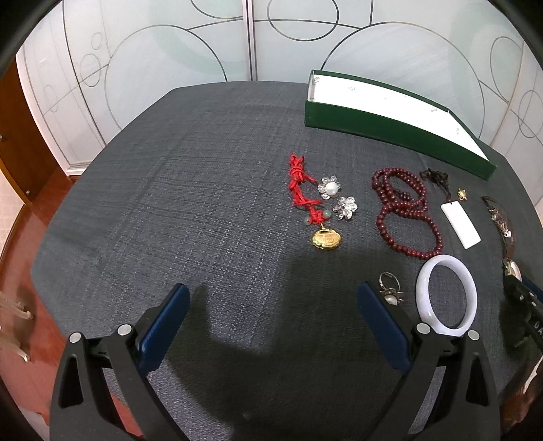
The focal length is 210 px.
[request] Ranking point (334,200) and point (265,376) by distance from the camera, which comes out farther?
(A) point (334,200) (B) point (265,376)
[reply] (A) point (334,200)
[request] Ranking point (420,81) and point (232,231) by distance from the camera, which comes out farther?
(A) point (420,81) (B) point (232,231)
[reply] (A) point (420,81)
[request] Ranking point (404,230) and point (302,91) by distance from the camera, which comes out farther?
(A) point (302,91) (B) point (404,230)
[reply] (A) point (302,91)
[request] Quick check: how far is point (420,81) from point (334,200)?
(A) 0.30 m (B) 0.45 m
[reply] (B) 0.45 m
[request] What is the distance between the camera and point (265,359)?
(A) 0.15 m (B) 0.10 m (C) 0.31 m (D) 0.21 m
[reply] (B) 0.10 m
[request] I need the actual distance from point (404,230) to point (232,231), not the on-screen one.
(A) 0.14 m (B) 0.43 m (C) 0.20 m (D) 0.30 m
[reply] (A) 0.14 m
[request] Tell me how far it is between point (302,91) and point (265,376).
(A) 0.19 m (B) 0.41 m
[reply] (B) 0.41 m
